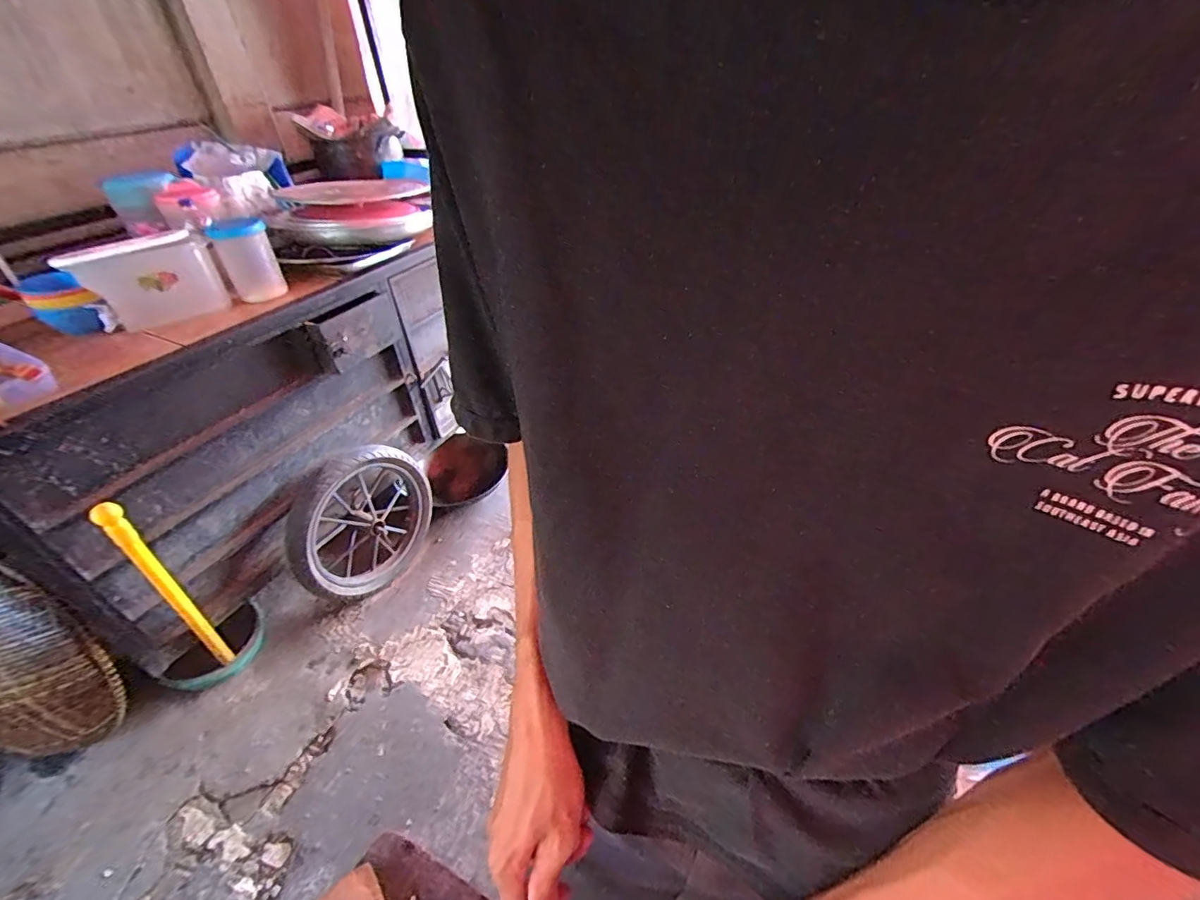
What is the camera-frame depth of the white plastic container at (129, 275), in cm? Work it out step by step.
Edge pixels: (60, 270), (202, 238)
Real span parallel to the image plane ≈ 33.8 cm
Apparent span = sqrt((202 - 60)^2 + (270 - 238)^2) = 146 px
Focal length ≈ 510 px
Distance from the camera = focal length * real span / apparent span = 510 * 33.8 / 146 = 118.1 cm
